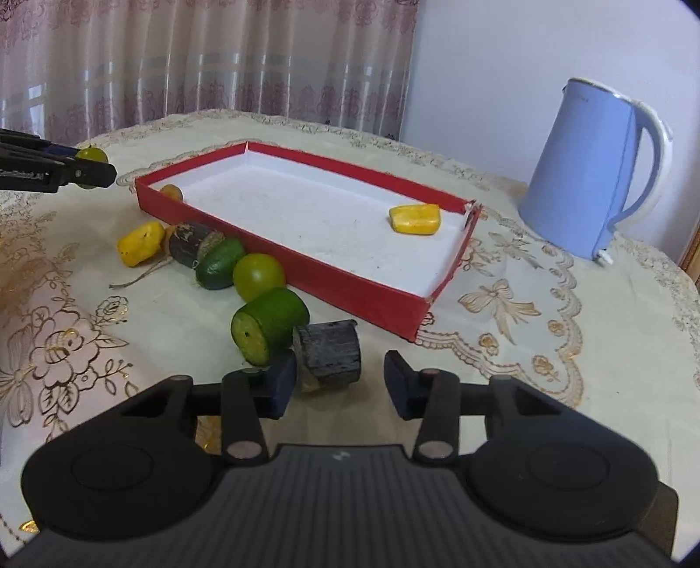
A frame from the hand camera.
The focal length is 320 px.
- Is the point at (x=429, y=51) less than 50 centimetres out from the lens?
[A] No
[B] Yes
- A
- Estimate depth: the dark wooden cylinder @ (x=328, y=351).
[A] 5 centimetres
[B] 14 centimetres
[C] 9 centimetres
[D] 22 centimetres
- B
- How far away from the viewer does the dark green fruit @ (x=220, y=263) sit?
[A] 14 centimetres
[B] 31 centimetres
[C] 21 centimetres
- C
